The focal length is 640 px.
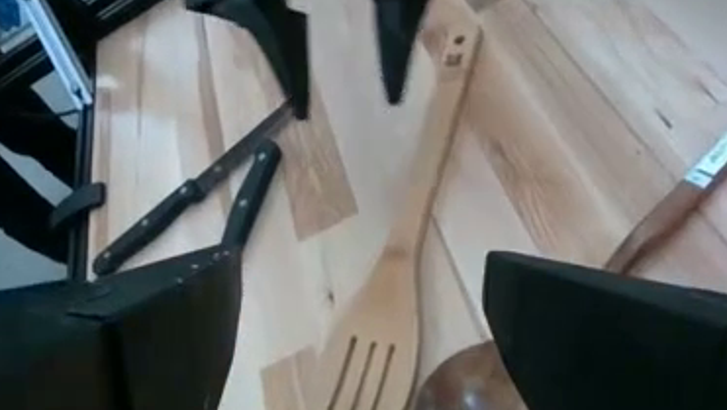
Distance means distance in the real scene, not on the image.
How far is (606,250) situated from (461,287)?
0.253 ft

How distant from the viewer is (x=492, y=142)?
15.87 inches

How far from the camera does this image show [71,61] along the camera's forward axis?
644 millimetres

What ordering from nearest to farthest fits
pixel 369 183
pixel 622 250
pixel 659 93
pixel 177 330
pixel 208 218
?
pixel 177 330 → pixel 622 250 → pixel 659 93 → pixel 369 183 → pixel 208 218

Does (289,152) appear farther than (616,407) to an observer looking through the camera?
Yes

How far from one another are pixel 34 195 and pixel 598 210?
90.0cm

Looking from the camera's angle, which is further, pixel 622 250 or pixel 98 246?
pixel 98 246

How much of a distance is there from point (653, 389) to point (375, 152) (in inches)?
14.66

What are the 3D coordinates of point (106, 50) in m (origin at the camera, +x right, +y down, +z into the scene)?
(-0.292, -0.176, 0.692)

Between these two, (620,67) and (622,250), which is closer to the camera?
(622,250)

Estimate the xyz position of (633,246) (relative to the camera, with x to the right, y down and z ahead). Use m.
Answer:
(0.133, 0.020, 0.328)

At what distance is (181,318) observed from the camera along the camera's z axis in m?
0.077

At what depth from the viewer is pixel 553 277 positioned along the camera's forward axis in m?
0.091

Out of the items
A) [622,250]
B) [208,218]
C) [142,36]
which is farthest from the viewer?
[142,36]

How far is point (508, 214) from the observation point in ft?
1.221

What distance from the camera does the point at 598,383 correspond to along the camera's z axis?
0.082 metres

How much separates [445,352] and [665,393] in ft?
0.918

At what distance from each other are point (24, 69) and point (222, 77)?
12.92 inches

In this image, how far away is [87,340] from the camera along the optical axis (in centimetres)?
5.4

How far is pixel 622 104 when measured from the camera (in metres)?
0.379

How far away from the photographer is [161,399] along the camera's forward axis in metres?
0.071

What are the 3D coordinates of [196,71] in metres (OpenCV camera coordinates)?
(-0.159, -0.127, 0.588)

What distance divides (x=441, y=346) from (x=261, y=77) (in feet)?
0.970
